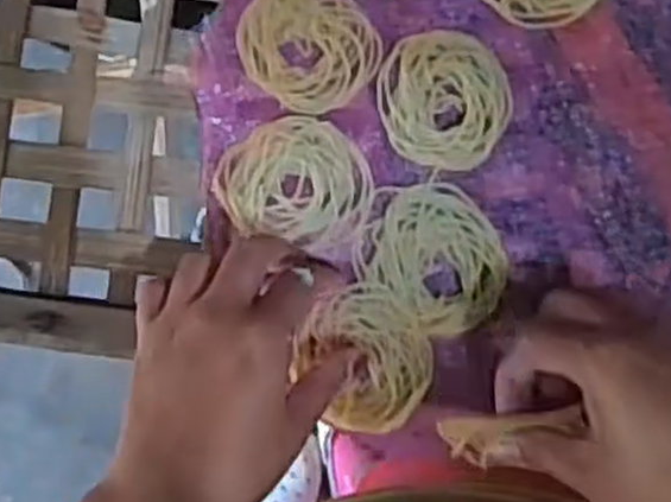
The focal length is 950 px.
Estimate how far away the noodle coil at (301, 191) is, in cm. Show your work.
Edge pixels: (210, 183), (373, 183)
Actual size: about 8.2 cm
Apparent size = 373 - 210 = 163 px
Depth = focal length * actual size / apparent size = 950 * 8.2 / 163 = 47.8 cm
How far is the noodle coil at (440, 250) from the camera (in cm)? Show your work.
Edge pixels: (376, 197), (500, 298)
Actual size: about 7.9 cm
Apparent size = sqrt((500 - 376)^2 + (298 - 197)^2) = 160 px
Depth = focal length * actual size / apparent size = 950 * 7.9 / 160 = 46.9 cm
